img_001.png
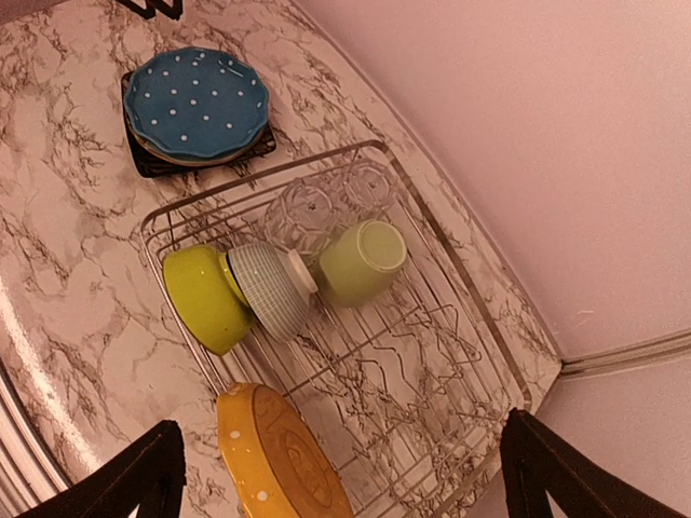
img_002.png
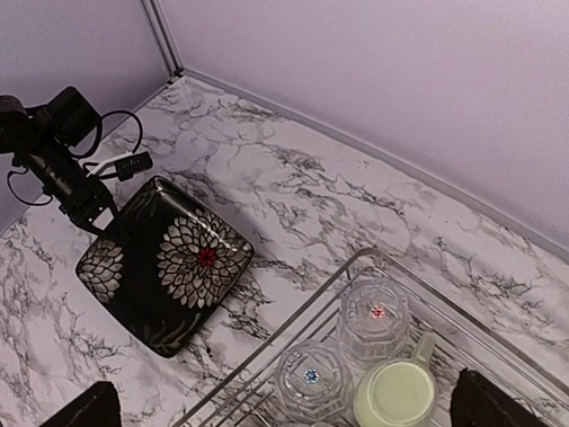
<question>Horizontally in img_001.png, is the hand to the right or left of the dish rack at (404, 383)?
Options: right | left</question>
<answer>left</answer>
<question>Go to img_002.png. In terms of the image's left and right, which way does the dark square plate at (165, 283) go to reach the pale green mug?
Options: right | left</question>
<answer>right</answer>
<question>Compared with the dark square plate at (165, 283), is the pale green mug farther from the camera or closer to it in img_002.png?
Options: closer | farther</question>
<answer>closer</answer>
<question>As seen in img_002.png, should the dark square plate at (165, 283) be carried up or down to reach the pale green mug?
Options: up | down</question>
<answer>down</answer>
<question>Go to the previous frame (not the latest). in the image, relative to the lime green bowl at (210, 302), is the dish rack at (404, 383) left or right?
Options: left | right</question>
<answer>right</answer>
